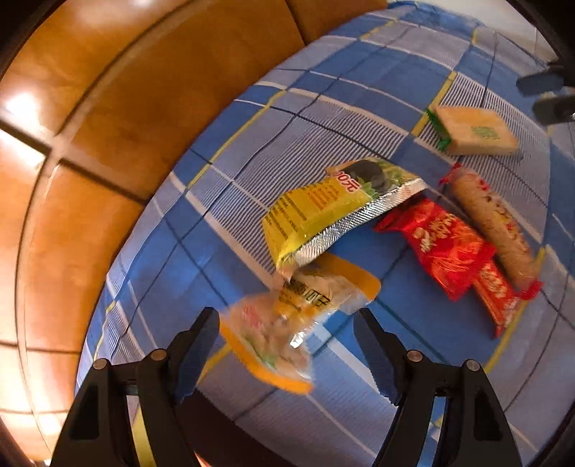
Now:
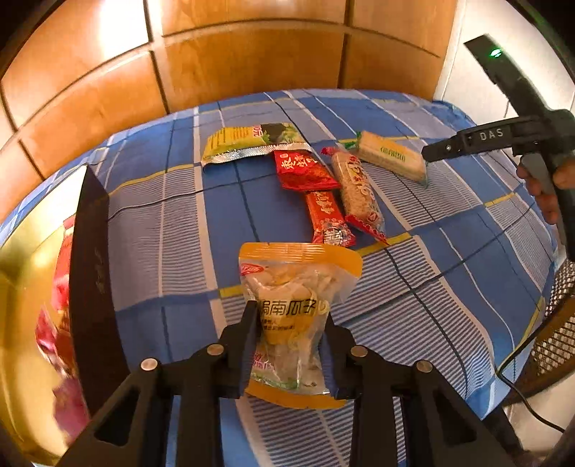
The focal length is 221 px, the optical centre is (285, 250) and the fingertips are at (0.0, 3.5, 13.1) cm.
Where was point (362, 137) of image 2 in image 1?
[443, 121]
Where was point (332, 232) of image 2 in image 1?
[512, 317]
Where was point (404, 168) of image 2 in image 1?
[503, 148]
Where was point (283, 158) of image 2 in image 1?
[413, 229]
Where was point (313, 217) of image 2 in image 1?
[493, 310]
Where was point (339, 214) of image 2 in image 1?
[512, 290]
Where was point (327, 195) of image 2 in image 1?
[492, 269]
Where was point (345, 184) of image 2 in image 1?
[500, 241]
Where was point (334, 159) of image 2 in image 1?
[463, 194]
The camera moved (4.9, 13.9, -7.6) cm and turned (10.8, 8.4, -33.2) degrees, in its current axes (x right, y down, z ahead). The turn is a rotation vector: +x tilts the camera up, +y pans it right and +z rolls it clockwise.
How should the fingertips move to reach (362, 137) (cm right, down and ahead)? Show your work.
In image 1: (443, 121)
Lens distortion: too large to triangulate
Depth ~ 23.1 cm
Right of the camera ~ 9.3 cm
Down from the camera ~ -13.7 cm
From the fingertips = (right, down, depth) - fingertips = (9.3, -13.7, 23.1) - (0.0, 3.5, 13.1) = (9.3, -17.2, 10.0) cm
Would the fingertips close on that exact spot? no
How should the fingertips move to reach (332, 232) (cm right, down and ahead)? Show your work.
In image 1: (512, 317)
Lens distortion: too large to triangulate
Depth ~ 15.8 cm
Right of the camera = (x - centre x) * depth / focal length = (332 - 285) * 15.8 / 221 = 3.4 cm
Down from the camera = (y - centre y) * depth / focal length = (232 - 250) * 15.8 / 221 = -1.3 cm
From the fingertips = (right, down, depth) - fingertips = (3.4, -1.3, 15.8) - (0.0, 3.5, 13.1) = (3.4, -4.8, 2.7) cm
Would the fingertips close on that exact spot? no
